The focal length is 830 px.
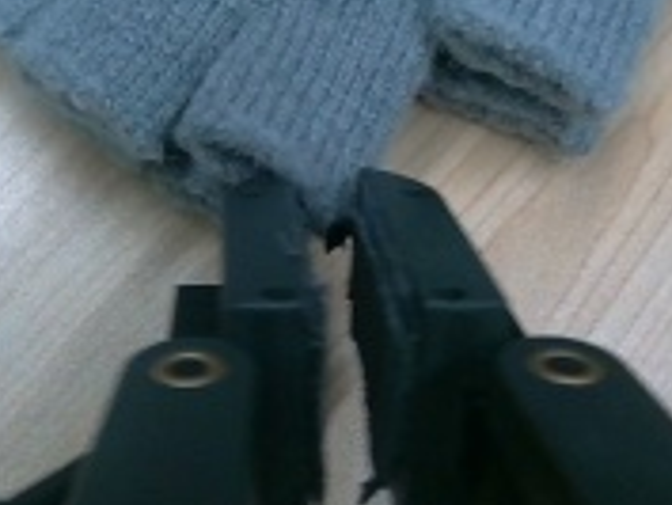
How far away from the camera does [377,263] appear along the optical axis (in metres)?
0.088

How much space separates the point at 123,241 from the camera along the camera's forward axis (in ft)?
0.382

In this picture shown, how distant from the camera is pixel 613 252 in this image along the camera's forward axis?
5.06 inches

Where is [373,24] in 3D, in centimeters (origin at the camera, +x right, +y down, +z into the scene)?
(0.5, -2.9, 10.5)

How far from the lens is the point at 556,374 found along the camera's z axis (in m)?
0.074

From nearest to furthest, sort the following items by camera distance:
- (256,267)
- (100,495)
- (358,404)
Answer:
(100,495), (256,267), (358,404)

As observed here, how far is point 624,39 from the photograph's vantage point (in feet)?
0.392

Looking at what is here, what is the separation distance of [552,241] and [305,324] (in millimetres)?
63

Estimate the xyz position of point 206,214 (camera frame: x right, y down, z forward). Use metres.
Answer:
(-0.019, -0.006, 0.119)

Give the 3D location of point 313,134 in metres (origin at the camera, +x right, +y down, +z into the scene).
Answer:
(-0.003, -0.014, 0.098)

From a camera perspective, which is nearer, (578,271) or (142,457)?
(142,457)

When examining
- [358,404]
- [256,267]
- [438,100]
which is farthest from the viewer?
[438,100]

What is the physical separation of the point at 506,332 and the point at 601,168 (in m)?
0.063

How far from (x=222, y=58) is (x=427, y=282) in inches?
1.53

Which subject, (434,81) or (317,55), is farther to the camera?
(434,81)

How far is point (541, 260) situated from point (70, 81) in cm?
7.2

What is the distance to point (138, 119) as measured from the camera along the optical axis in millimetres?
98

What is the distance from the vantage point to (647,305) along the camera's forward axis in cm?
12.7

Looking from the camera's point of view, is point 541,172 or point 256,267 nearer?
point 256,267

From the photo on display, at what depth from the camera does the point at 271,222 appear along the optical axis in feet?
0.294

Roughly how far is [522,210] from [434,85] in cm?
2.3

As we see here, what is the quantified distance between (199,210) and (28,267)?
1.00 inches

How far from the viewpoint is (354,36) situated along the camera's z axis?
10.4cm
